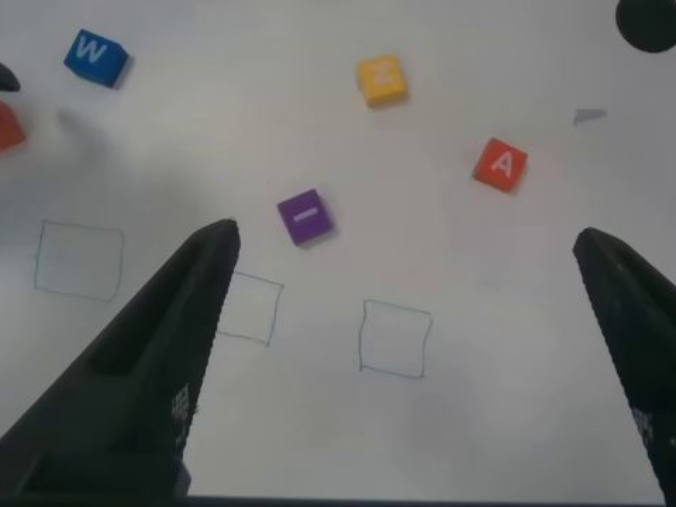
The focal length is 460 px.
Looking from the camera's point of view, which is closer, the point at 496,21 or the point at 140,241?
the point at 140,241

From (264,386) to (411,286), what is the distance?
12.6 cm

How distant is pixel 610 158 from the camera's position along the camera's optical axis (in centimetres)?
34.6

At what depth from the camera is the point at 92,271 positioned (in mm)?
332

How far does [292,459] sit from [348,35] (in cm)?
31.7

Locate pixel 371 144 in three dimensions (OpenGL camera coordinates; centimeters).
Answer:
(2.6, 8.2, -34.6)

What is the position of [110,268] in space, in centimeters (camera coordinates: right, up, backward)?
(-15.9, -1.1, -33.2)

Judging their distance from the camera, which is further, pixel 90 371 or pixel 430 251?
pixel 430 251

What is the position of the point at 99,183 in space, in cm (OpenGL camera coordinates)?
(-17.1, 5.0, -34.0)

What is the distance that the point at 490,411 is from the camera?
32.0 cm

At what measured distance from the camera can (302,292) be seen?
0.331 meters

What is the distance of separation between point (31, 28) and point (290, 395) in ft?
1.087

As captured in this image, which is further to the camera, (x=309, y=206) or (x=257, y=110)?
(x=257, y=110)

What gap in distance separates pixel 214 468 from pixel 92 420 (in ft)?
0.883

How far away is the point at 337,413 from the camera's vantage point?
320 millimetres

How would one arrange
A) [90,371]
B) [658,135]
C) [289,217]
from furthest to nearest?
[658,135]
[289,217]
[90,371]

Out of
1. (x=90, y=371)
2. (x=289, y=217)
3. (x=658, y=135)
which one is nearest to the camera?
(x=90, y=371)

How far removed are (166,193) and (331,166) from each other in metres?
0.121

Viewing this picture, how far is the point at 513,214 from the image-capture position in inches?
13.36

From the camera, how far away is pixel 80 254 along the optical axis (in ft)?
1.094

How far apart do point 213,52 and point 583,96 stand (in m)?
0.292

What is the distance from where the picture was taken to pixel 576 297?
33.1cm

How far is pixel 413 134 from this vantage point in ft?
1.139
